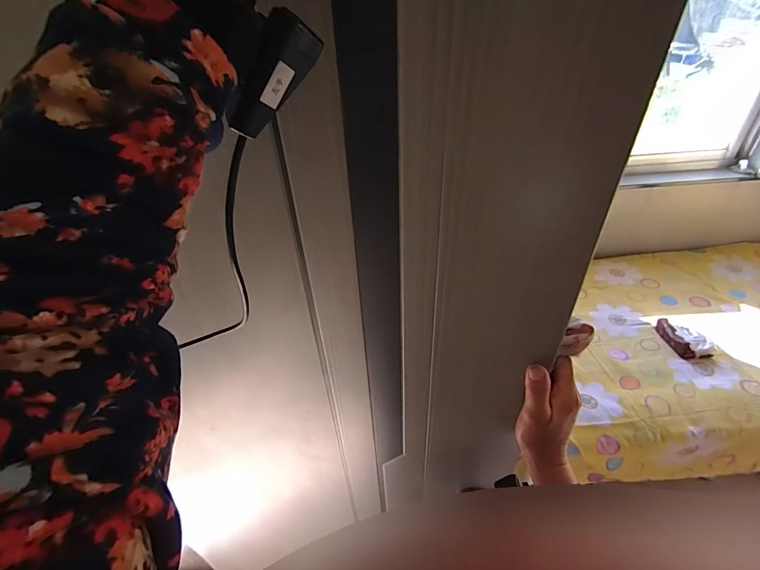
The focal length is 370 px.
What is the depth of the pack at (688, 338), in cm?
131.4
